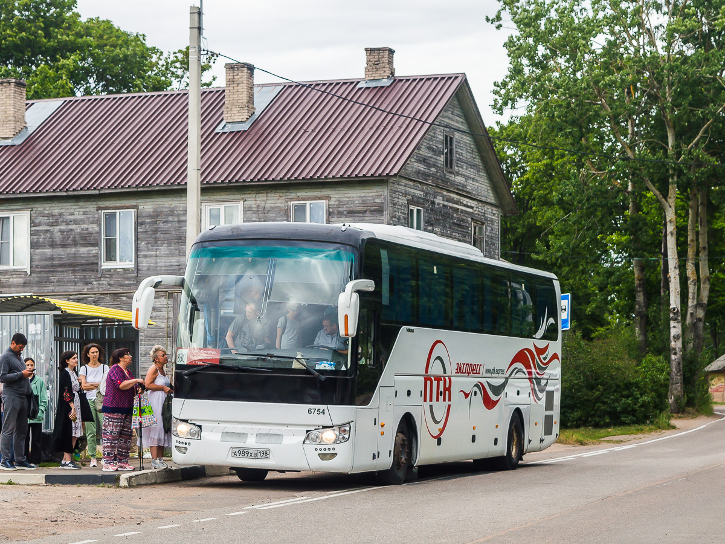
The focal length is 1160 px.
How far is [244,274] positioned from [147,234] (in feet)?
63.8

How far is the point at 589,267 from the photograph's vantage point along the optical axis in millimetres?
52855

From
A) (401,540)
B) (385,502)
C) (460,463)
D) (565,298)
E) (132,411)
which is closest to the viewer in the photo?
(401,540)

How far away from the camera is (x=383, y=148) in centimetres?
3225

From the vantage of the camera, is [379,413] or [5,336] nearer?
[379,413]

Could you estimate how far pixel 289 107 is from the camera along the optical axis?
116ft

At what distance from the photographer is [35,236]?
34464 mm

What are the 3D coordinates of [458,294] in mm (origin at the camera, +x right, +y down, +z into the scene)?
(1475, 340, 17901)

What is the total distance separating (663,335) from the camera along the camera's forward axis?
5181 cm

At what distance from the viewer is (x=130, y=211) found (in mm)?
33766

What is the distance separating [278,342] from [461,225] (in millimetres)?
22556

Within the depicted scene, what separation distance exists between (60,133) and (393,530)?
93.2 feet

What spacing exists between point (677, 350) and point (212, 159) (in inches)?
825

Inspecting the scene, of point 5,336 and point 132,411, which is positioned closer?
point 132,411

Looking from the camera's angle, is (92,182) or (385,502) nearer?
(385,502)

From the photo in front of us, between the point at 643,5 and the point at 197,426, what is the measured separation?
1329 inches

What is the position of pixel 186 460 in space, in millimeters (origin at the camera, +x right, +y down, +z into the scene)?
(-2241, 2411, 14813)

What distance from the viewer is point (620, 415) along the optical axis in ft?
115

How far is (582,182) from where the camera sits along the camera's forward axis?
46.7 metres

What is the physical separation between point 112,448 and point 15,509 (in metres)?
4.16

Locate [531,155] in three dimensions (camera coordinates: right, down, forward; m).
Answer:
(8.54, -5.88, 58.78)

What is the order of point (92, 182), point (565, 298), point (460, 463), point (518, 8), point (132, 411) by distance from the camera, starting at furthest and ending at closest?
point (518, 8) > point (92, 182) > point (565, 298) > point (460, 463) > point (132, 411)

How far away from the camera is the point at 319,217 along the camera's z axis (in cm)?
3227
